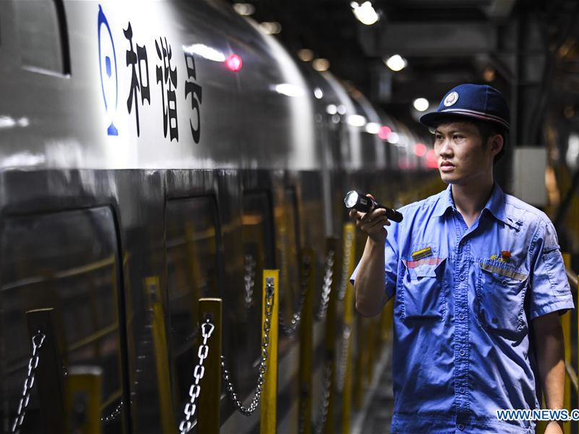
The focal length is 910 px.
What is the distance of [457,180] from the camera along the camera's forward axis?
2.80 metres

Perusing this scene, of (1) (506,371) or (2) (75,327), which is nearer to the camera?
(2) (75,327)

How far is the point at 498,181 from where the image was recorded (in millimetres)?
11413

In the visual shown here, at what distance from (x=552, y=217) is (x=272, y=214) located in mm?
14344

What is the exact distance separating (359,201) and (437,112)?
0.43 meters

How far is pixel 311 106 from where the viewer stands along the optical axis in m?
6.69

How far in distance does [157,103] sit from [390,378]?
7604 millimetres

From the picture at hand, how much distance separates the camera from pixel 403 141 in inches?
727

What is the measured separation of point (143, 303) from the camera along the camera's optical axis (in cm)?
282

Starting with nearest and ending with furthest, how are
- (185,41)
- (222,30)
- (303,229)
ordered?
(185,41)
(222,30)
(303,229)

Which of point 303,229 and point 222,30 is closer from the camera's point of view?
point 222,30

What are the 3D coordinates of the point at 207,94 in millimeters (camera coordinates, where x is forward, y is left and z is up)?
(3703, 334, 500)

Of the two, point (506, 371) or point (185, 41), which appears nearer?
point (506, 371)

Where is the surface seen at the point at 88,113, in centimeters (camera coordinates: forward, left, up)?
(239, 53, 27)

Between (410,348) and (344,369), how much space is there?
15.3 ft

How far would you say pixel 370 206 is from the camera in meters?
2.64

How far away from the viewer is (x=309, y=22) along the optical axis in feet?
45.2

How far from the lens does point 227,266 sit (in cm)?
406

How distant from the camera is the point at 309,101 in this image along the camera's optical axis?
21.7ft

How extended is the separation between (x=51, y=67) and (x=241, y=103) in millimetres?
2152

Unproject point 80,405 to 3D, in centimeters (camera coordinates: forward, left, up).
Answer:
(210, 48, -44)

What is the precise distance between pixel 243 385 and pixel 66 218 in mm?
2193

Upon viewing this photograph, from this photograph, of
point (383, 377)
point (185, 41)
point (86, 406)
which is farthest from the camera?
point (383, 377)
